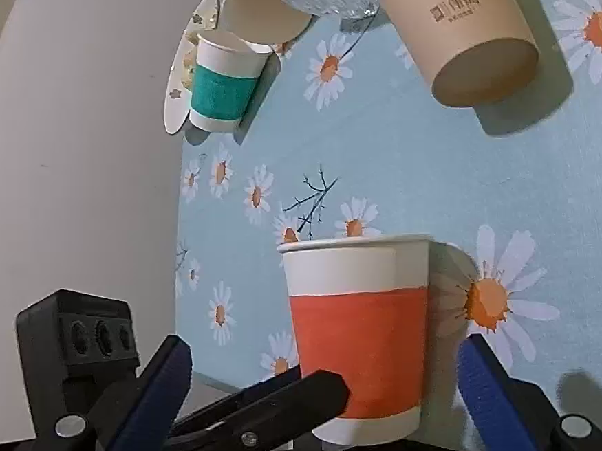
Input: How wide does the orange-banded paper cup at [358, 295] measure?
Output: 0.057 metres
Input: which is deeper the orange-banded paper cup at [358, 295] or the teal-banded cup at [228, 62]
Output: the teal-banded cup
